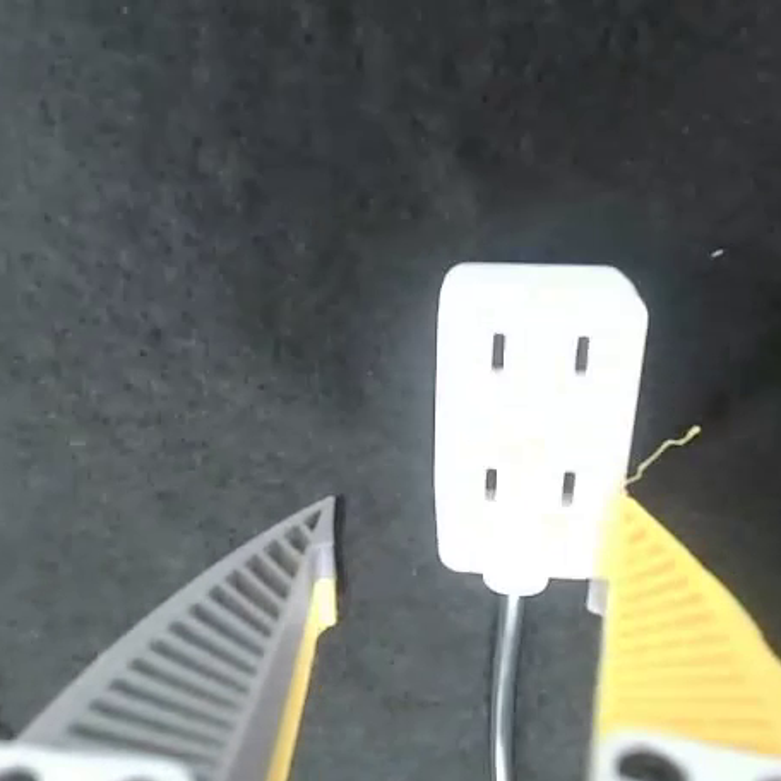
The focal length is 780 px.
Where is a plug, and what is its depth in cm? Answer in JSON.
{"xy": [540, 341], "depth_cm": 11.1}
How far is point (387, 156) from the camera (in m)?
0.131
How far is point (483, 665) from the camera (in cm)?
16.3
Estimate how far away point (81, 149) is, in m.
0.134
